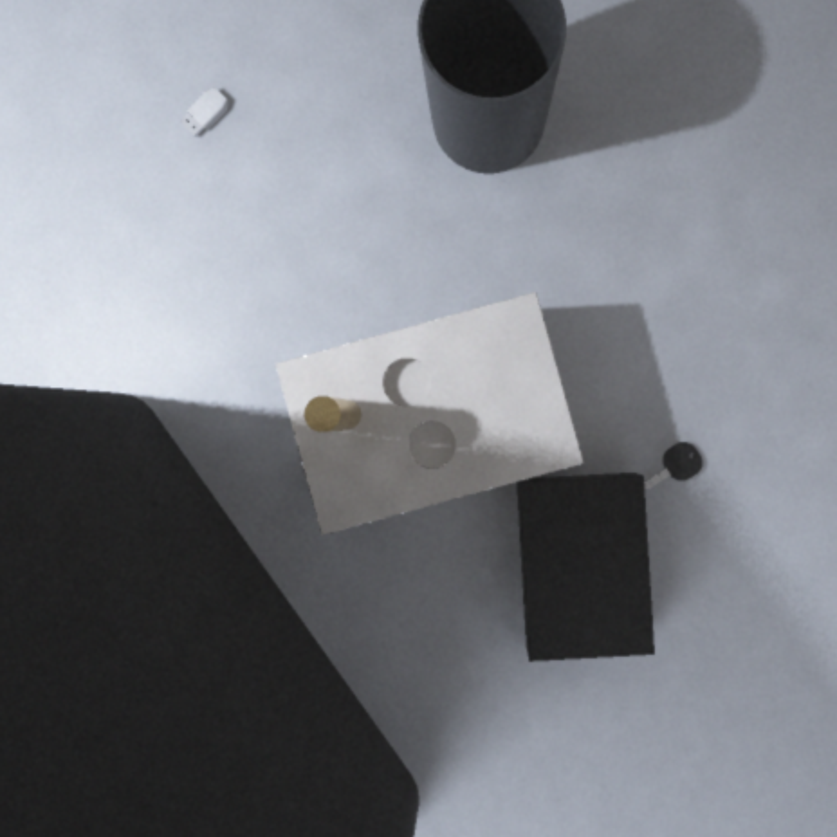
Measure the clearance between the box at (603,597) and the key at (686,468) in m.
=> 0.004 m
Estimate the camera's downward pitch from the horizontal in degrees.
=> 86 deg
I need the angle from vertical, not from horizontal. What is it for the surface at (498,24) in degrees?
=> 0 deg
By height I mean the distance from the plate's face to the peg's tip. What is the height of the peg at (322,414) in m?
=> 0.070 m
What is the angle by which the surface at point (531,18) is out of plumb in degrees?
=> 0 deg
